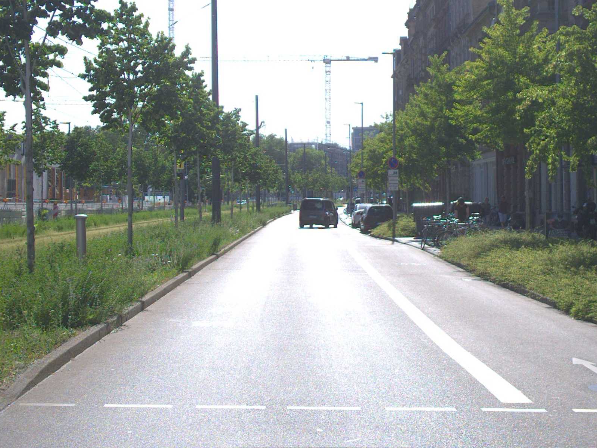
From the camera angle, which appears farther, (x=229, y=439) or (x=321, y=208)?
(x=321, y=208)

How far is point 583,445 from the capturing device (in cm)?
830

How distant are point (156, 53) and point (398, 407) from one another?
56.2 feet

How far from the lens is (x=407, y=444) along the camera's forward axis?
830 centimetres

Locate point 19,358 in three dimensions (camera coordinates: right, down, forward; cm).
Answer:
(-247, 118, 1136)

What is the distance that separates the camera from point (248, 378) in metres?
11.2

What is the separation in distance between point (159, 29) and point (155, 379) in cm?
1670

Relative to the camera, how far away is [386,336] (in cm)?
1494

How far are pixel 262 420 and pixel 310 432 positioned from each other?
1.95 feet

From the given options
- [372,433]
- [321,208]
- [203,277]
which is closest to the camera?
[372,433]

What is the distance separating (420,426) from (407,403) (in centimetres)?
106

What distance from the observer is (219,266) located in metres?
29.4

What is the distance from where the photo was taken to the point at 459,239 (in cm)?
3933

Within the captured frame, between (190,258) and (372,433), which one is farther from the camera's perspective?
(190,258)

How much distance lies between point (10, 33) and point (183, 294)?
21.1ft

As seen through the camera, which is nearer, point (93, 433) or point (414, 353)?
point (93, 433)

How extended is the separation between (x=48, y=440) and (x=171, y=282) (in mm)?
13695

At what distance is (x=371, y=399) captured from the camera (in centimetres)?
1016

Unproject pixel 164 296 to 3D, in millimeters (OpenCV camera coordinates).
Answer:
(-2006, 1086, 19208)

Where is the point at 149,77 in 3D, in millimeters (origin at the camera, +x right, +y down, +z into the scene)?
(-2982, -2906, 25575)

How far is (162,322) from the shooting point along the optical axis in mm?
16306

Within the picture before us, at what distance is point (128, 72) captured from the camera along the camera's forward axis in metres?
26.1

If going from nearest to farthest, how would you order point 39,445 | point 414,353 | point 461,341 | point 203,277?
point 39,445, point 414,353, point 461,341, point 203,277
